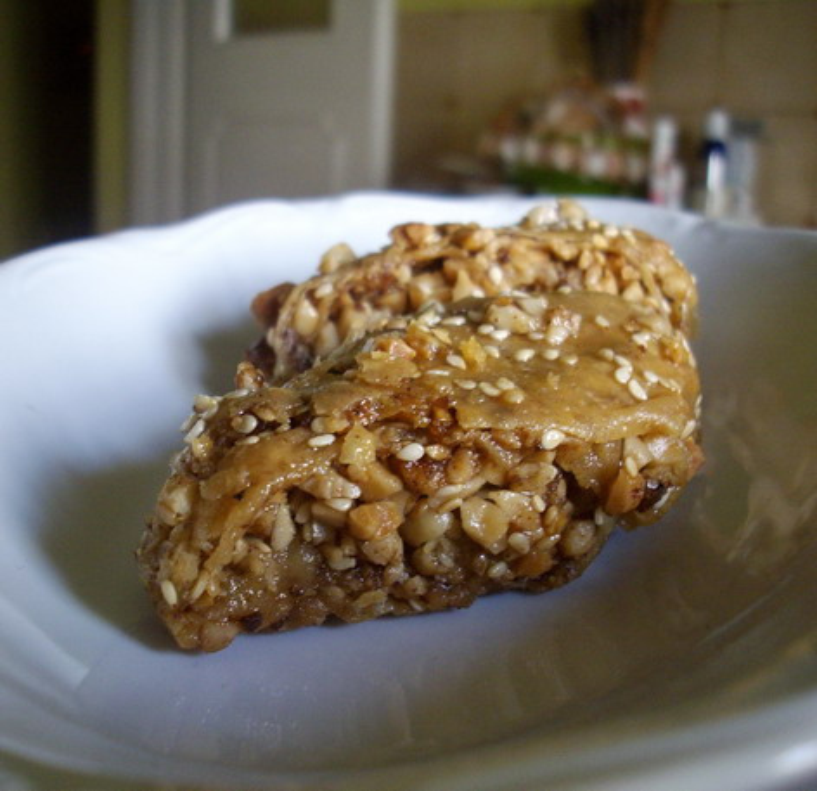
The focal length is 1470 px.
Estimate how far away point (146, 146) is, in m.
3.100
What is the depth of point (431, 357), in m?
1.059
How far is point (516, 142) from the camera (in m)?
2.588
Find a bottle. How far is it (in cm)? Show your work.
Pixel: (714, 167)
Endpoints: (712, 217), (717, 109)
Apparent size = √((717 − 712)² + (217 − 109)²) = 108 px
Physical size ≈ 18.0 cm
Depth = focal length × physical size / apparent size = 1470 × 18.0 / 108 = 245.0 cm
